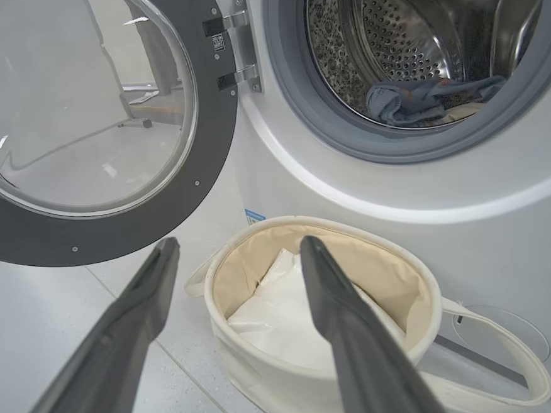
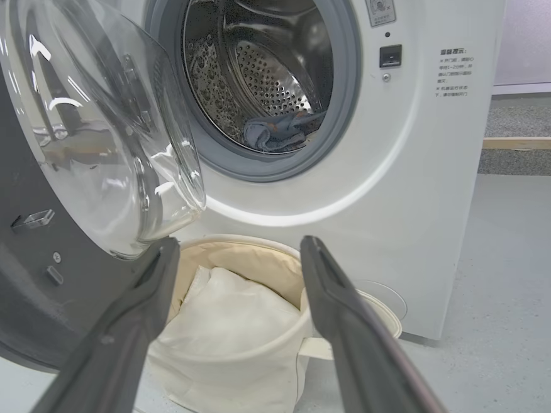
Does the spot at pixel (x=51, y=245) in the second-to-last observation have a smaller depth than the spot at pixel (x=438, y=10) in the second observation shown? No.
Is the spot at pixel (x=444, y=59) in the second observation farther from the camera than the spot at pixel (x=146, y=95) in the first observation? No.
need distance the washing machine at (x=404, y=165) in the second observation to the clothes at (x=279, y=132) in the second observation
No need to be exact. 26 cm.
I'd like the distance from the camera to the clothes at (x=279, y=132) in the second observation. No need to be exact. 59 cm.
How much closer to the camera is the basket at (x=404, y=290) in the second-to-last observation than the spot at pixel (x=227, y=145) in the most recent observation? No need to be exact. 12 cm.
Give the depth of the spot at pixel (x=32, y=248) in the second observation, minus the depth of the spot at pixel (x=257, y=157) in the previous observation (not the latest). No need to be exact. -40 cm.
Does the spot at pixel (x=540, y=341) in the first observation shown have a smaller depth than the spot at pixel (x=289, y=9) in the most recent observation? Yes.
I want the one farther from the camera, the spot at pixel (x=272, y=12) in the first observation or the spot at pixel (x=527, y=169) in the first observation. The spot at pixel (x=272, y=12) in the first observation.
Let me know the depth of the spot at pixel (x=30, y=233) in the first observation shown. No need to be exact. 36 cm.
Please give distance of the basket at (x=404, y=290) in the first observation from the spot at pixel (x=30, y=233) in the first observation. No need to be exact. 50 cm.
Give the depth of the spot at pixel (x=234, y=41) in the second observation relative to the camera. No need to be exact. 77 cm.
